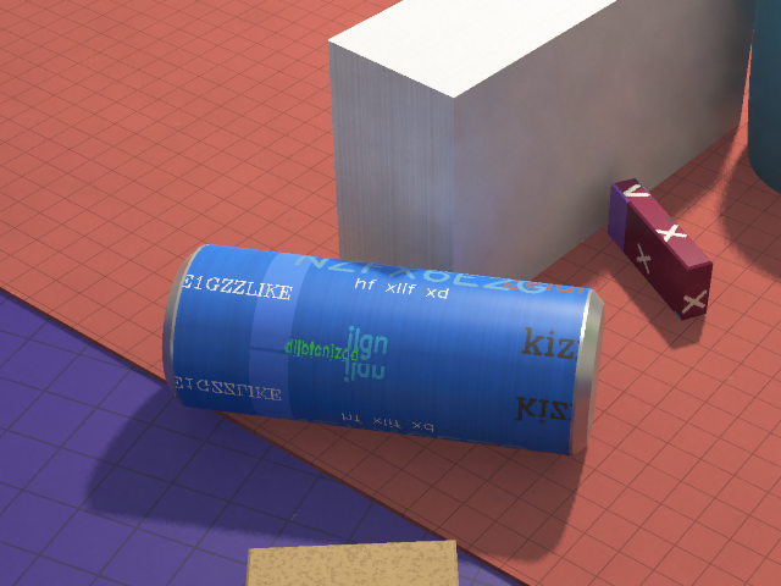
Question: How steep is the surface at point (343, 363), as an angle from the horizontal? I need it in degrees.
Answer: 62°

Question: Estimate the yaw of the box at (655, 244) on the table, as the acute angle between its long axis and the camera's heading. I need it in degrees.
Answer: 20°

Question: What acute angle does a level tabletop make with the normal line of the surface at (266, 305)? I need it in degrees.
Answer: 60°

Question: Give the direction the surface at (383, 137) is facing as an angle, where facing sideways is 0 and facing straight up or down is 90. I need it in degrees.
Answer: 0°

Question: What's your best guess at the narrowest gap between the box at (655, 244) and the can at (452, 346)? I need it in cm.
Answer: 5 cm

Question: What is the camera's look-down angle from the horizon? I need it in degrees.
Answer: 38°

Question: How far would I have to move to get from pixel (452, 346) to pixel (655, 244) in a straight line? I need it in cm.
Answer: 12 cm

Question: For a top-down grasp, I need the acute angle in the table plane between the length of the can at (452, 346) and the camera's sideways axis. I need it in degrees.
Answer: 12°

